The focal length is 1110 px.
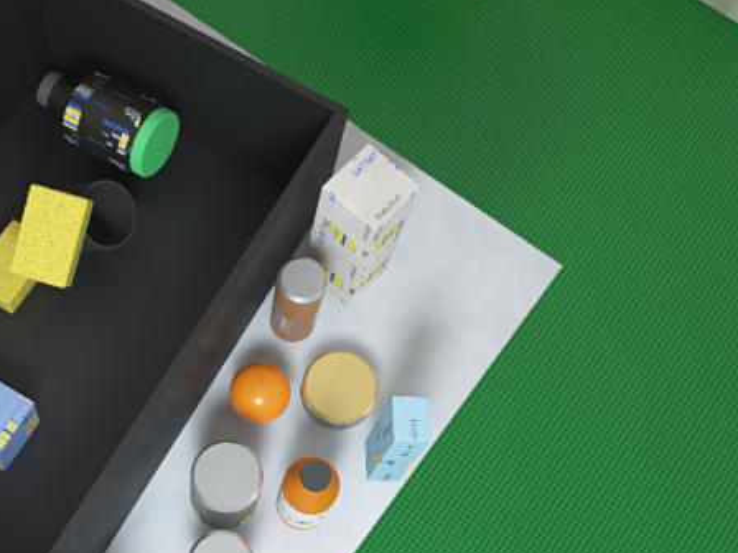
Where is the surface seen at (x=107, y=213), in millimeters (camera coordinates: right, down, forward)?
(-301, -74, 1266)

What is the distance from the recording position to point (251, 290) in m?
1.17

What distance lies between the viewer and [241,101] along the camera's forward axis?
1.23 m

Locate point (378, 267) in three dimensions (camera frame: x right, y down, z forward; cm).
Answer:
(1.0, -1.0, 127.9)

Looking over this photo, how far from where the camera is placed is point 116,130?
121.7 cm

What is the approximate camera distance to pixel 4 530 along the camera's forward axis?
45.32 inches

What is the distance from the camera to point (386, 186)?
1.14 metres

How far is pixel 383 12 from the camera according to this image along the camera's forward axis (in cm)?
250.2

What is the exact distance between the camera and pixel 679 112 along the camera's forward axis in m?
2.51

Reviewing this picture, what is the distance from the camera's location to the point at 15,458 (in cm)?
118.2

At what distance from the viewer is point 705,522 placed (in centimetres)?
216.0
